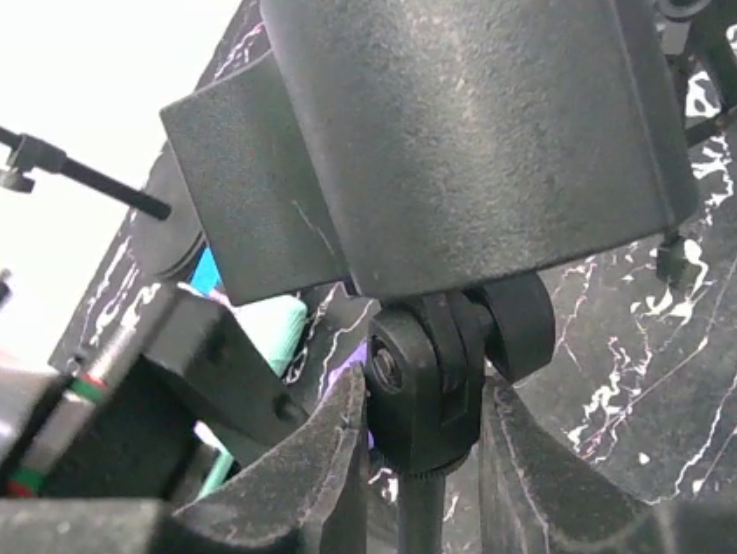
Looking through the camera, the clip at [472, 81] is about 9.0 cm away.
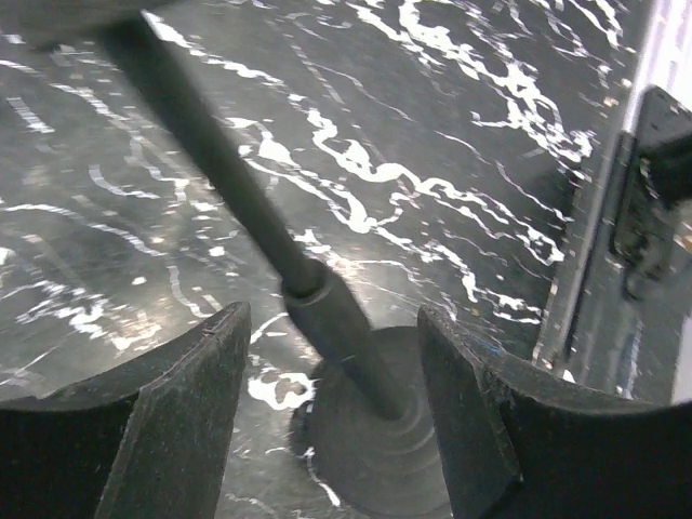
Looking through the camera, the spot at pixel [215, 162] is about 9.0 cm away.
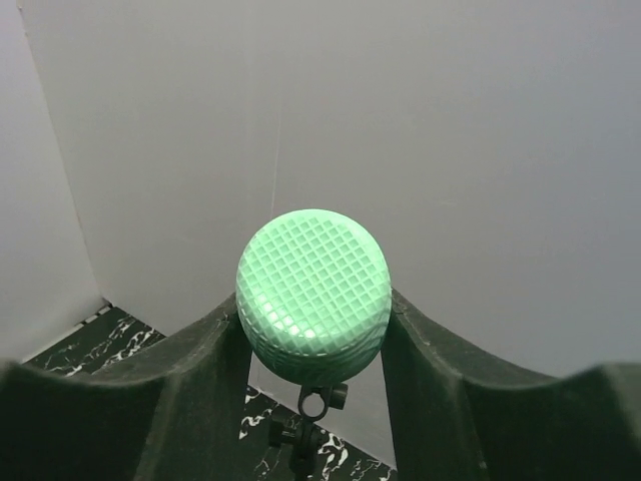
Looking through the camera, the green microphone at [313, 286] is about 11.1 cm away.
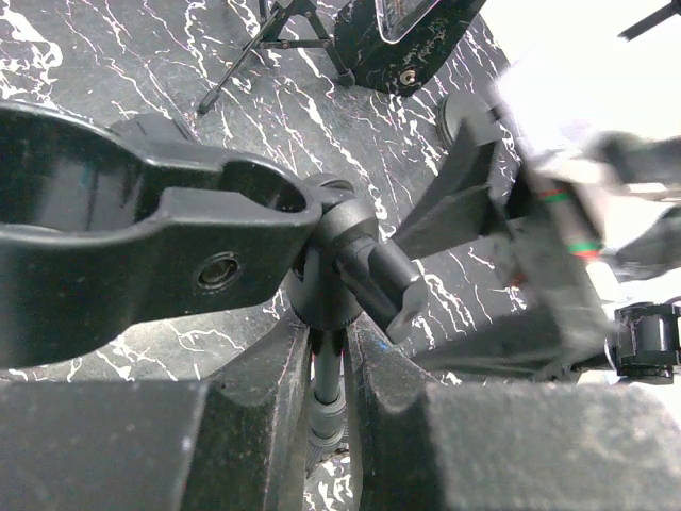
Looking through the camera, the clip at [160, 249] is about 6.1 cm away.
